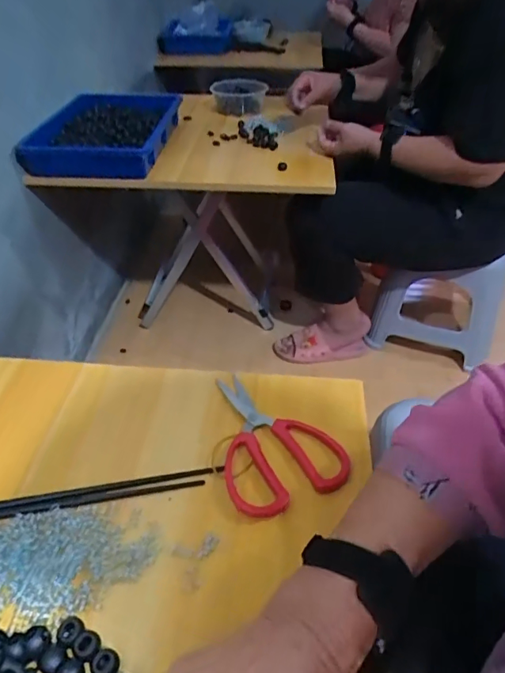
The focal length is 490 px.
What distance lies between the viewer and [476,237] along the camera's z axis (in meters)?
0.99

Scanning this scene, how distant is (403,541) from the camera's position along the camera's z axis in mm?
296

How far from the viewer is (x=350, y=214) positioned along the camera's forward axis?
101.4 centimetres

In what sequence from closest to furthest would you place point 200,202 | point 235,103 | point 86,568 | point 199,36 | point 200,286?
point 86,568 → point 200,202 → point 235,103 → point 200,286 → point 199,36

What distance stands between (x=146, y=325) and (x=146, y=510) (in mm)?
1028

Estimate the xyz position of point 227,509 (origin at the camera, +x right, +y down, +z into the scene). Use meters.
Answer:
(-0.021, 0.144, 0.405)

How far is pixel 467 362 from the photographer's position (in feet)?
4.18

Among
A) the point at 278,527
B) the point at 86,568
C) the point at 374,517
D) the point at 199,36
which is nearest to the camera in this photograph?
the point at 374,517

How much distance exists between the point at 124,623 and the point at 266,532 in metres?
0.12

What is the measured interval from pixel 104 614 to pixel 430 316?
135.6cm

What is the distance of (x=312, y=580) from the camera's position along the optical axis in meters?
0.29

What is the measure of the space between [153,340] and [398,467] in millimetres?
1105

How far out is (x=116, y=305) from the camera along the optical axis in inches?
57.25

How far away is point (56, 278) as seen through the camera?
3.592ft

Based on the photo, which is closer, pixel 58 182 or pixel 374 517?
pixel 374 517

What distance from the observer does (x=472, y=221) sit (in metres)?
0.95

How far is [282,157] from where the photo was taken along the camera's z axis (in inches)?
42.31

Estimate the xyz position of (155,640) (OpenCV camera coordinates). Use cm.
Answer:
(-6.7, 20.8, 33.4)

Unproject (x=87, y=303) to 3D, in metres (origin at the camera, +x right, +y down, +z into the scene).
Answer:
(-0.443, -0.088, 1.309)

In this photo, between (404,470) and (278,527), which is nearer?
(404,470)

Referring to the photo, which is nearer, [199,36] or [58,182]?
[58,182]

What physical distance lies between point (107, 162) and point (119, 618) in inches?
31.75

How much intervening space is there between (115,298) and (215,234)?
1.171 ft
